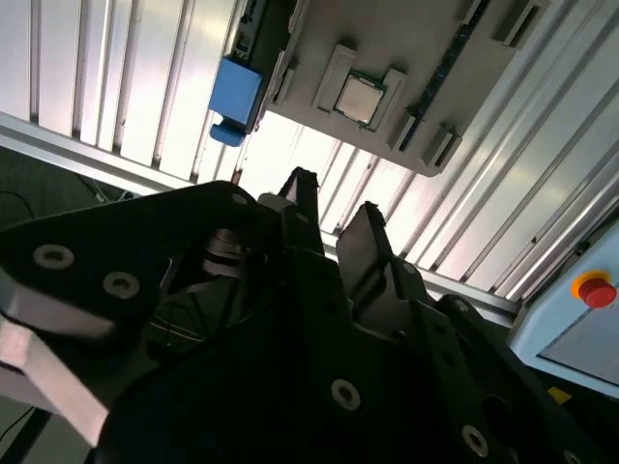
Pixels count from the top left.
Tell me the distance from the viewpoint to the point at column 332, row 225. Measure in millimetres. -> 414 mm.
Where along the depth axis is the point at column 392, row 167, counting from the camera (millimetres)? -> 377 mm.
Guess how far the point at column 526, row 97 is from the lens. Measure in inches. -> 13.2 in.
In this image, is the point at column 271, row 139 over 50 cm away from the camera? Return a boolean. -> False
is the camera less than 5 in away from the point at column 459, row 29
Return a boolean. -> False
